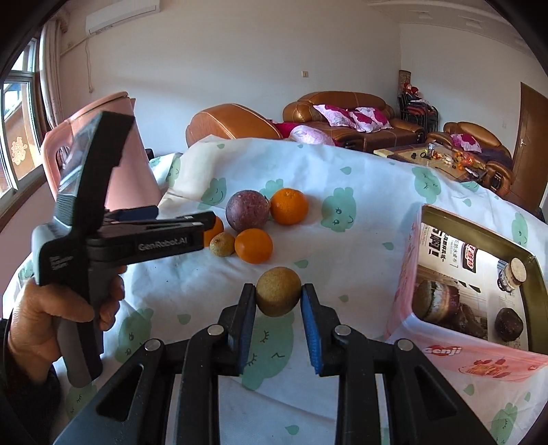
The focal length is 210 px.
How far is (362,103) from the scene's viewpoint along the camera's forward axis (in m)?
2.456

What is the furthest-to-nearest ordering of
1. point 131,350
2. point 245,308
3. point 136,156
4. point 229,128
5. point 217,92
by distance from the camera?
point 217,92 → point 229,128 → point 136,156 → point 131,350 → point 245,308

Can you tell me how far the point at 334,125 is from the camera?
197.2 cm

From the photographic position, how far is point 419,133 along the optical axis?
2.466 metres

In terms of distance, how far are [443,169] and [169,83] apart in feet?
8.546

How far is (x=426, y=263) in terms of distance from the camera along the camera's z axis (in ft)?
0.596

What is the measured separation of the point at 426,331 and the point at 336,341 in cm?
7.6

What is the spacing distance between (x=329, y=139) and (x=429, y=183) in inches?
48.11

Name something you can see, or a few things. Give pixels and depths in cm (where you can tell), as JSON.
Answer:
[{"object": "pink box", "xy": [479, 360]}, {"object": "purple fruit", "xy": [246, 211], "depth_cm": 22.0}, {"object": "small brown round fruit", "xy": [277, 291], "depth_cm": 11.2}, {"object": "tablecloth", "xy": [359, 245], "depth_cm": 21.7}, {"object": "counter", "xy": [359, 218], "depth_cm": 24.2}]

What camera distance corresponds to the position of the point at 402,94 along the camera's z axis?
2718mm

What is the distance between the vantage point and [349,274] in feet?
0.618

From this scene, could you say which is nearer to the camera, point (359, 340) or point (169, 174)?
point (359, 340)

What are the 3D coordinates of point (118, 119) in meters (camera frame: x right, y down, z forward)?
(-0.099, -0.073, 0.089)

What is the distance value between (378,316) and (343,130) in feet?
7.013

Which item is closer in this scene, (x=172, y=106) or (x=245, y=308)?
(x=245, y=308)

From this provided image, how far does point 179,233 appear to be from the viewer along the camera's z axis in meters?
0.134

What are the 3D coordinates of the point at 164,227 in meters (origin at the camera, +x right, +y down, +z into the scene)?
(-0.081, -0.006, 0.136)

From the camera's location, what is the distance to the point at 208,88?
175.8 centimetres
